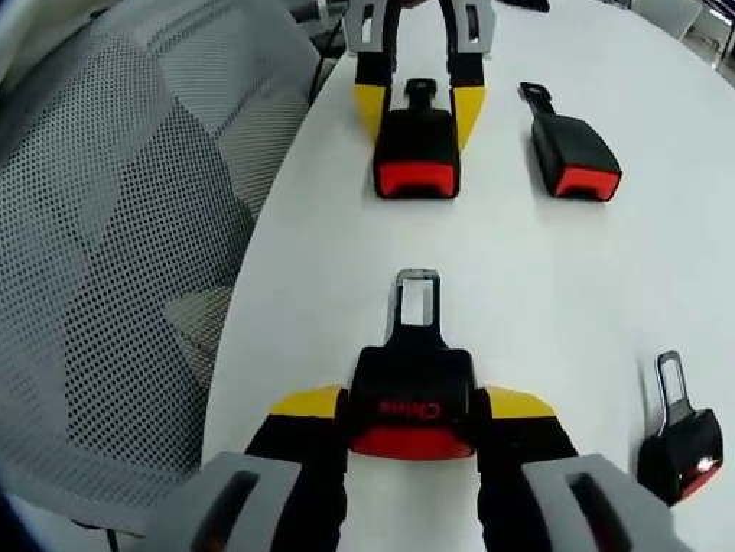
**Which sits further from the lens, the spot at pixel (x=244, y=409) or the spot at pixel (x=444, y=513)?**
The spot at pixel (x=244, y=409).

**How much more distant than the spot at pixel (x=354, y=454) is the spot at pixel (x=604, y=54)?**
16.7 cm.

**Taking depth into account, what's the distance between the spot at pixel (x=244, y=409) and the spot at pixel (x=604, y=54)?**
65.2 cm.

